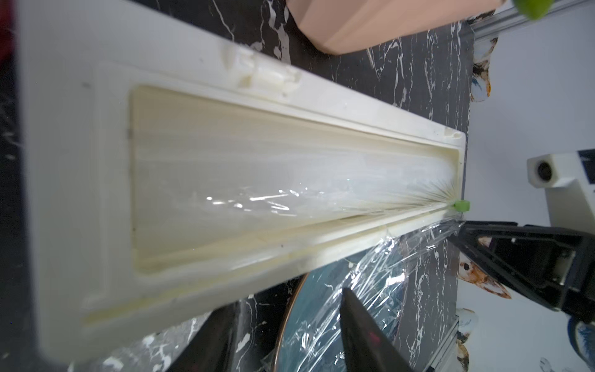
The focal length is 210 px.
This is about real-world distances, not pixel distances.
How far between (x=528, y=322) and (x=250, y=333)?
2.294ft

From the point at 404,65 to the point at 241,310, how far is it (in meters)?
0.348

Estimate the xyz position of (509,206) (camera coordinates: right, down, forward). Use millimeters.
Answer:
(526, 56, 500)

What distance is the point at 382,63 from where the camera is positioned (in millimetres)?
262

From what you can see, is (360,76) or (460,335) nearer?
(360,76)

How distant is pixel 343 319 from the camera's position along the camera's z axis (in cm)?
8.8

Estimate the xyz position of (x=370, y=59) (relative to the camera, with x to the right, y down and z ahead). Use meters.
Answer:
(0.093, -0.136, 0.246)

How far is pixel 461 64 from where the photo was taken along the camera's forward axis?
0.446 meters

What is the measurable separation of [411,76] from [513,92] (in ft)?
1.255

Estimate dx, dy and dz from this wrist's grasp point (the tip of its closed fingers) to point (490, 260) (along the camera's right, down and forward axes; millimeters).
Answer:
(180, 16, 92)

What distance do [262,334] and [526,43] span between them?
0.740 meters

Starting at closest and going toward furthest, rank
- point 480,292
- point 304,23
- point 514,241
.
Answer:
point 304,23 → point 514,241 → point 480,292

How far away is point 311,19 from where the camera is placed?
158 mm

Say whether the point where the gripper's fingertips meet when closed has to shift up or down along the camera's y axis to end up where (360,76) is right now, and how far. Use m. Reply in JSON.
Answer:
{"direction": "up", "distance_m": 0.163}

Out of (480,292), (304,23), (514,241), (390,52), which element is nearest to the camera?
(304,23)

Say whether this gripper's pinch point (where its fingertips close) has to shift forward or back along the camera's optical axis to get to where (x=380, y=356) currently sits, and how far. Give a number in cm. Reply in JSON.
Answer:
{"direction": "back", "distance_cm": 3.6}

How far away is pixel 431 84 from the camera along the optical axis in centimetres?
35.9

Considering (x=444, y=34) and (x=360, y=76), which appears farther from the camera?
(x=444, y=34)

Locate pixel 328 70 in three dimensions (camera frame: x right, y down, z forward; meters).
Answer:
(0.037, -0.103, 0.204)

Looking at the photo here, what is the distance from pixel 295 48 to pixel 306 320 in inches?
9.01

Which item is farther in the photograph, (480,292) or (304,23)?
(480,292)

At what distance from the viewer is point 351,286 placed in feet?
0.763

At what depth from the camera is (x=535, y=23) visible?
448mm

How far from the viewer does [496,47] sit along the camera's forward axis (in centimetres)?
49.5

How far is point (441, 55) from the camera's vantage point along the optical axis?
0.375m

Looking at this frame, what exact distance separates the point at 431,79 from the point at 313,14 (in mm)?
304

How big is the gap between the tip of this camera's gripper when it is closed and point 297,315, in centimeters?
10.3
